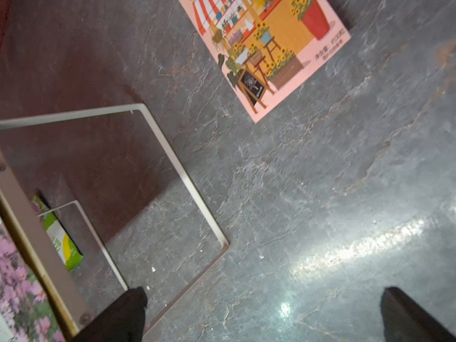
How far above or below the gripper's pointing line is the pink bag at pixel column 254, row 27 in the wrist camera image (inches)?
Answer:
Aligning the fingers with the pink bag at pixel column 254, row 27, as seen in the wrist camera, takes a vertical move of 3.4 inches up.
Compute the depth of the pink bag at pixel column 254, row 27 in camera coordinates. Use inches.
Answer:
The camera is separated from the pink bag at pixel column 254, row 27 by 9.2 inches.
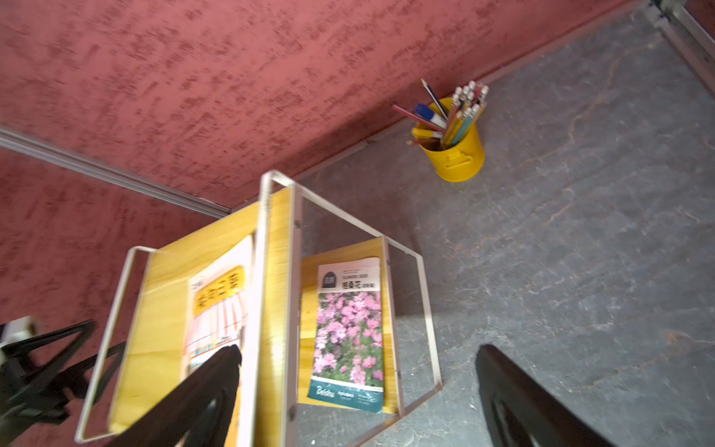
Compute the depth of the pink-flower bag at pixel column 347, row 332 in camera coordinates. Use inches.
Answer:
The camera is separated from the pink-flower bag at pixel column 347, row 332 by 13.3 inches.
